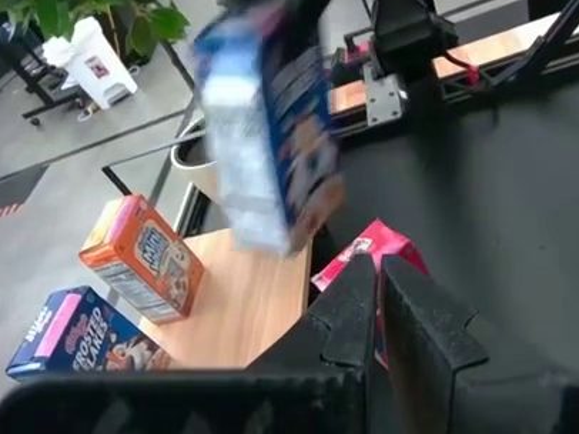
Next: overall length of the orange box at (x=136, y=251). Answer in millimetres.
At full length, the orange box at (x=136, y=251) measures close to 128 millimetres.

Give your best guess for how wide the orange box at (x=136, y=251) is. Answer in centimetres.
The orange box at (x=136, y=251) has a width of 7.9 centimetres.

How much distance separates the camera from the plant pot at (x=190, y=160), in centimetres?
Seen from the camera, the plant pot at (x=190, y=160) lies at a depth of 55.8 centimetres.

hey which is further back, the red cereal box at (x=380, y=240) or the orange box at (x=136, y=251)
Measured from the camera, the farther of the red cereal box at (x=380, y=240) and the orange box at (x=136, y=251) is the orange box.

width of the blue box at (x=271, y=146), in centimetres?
The width across the blue box at (x=271, y=146) works out to 7.3 centimetres.

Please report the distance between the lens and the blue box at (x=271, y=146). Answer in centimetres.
The z-distance from the camera to the blue box at (x=271, y=146) is 22.9 centimetres.

